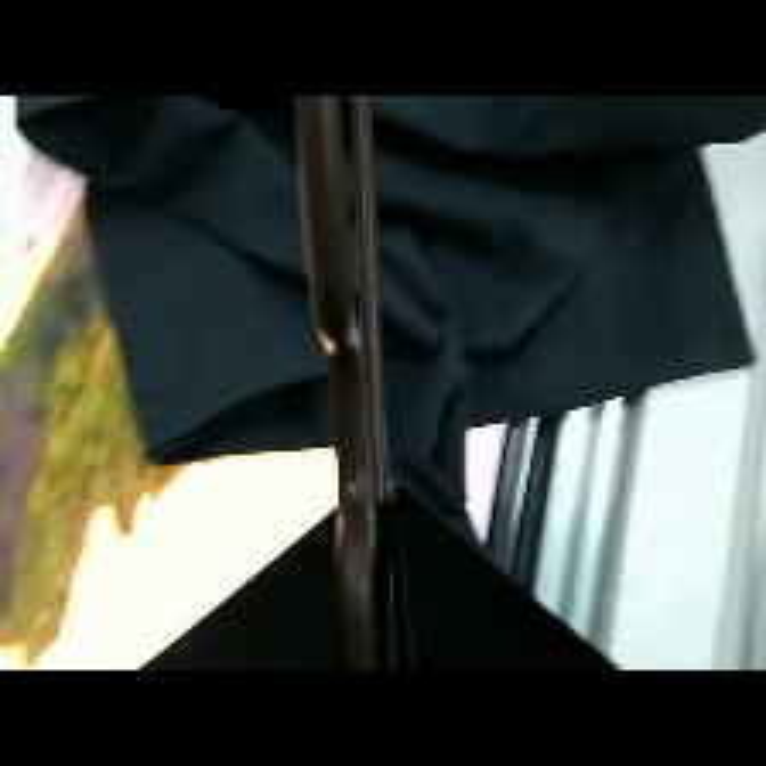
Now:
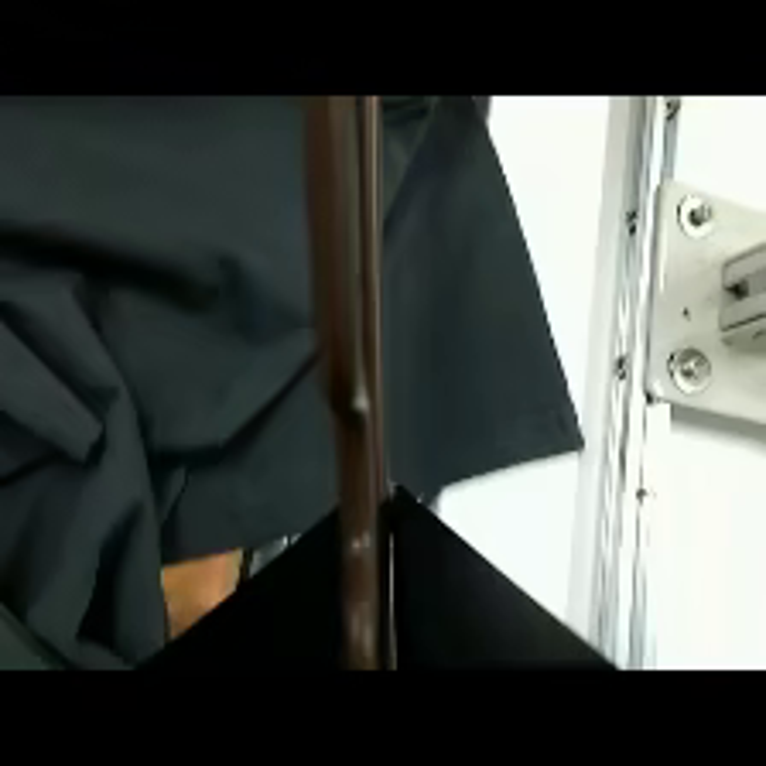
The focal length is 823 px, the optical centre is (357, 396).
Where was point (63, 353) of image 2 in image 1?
[412, 283]
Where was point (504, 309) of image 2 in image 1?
[700, 261]
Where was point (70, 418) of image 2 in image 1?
[422, 324]
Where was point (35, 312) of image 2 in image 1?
[394, 255]
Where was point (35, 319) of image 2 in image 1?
[394, 260]
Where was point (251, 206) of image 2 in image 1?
[525, 185]
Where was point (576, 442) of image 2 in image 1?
[751, 360]
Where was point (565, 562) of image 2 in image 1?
[740, 447]
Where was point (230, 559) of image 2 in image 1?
[507, 428]
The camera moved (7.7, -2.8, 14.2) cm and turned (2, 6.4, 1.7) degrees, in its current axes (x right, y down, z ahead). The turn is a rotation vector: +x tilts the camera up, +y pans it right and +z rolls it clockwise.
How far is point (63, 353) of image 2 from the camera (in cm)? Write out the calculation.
Match in image 1: (412, 283)
Lens distortion: small
Corrected for the turn = (412, 283) rotated by (-2, -6.4, -1.7) degrees = (317, 312)
Parallax in x = 317 - 63 = 254 px
Pixels from centre = 317 - 357 = -40 px
Depth = (focal length * move right - pixels from centre * move ahead) / parallax = (823 * 7.7 - (-40) * 14.2) / 254 = (6337.1 - (-568)) / 254 = 6905.1 / 254 = 27.2 cm
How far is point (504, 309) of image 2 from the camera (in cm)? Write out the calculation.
Match in image 1: (700, 261)
Lens distortion: small
Corrected for the turn = (700, 261) rotated by (-2, -6.4, -1.7) degrees = (592, 287)
Parallax in x = 592 - 504 = 88 px
Pixels from centre = 592 - 357 = 235 px
Depth = (focal length * move right - pixels from centre * move ahead) / parallax = (823 * 7.7 - 235 * 14.2) / 88 = (6337.1 - 3337) / 88 = 3000.1 / 88 = 34.1 cm
